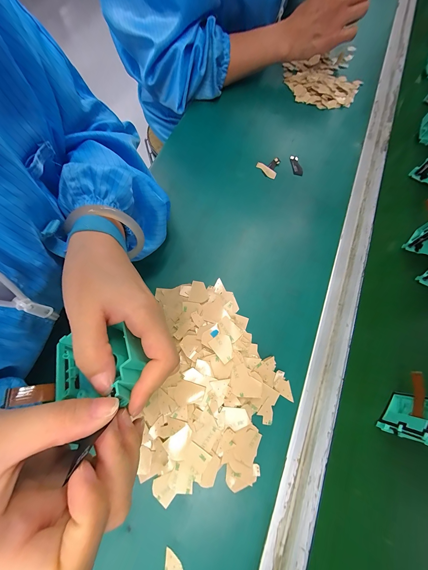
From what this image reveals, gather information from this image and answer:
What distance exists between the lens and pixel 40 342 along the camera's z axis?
214 mm

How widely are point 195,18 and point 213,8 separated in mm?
39

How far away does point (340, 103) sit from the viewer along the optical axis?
1.306 feet

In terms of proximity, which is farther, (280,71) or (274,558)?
(280,71)

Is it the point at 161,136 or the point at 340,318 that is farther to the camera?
the point at 161,136

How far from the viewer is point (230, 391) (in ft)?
0.772

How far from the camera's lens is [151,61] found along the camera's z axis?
361 mm

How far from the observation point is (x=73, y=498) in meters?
0.101

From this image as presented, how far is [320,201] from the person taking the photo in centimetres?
37.2

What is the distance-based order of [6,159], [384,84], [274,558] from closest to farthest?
[6,159], [274,558], [384,84]

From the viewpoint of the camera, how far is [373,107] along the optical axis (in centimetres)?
39.6

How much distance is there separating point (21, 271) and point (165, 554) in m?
0.269

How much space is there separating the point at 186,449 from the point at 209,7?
585mm

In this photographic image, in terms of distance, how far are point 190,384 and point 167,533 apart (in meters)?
0.126

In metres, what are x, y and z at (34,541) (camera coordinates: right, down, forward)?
(-0.074, 0.105, 0.093)

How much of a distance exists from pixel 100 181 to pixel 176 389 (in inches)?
8.33

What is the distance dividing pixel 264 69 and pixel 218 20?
118 millimetres

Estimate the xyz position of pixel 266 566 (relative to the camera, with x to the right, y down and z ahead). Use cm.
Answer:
(4.6, 24.7, 19.9)

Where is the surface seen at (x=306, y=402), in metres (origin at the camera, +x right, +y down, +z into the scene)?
(0.098, 0.126, 0.242)

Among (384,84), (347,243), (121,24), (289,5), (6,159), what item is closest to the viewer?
(6,159)

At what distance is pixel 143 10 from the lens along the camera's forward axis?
0.319 metres

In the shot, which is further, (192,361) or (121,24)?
(121,24)

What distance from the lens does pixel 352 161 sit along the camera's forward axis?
1.196 feet
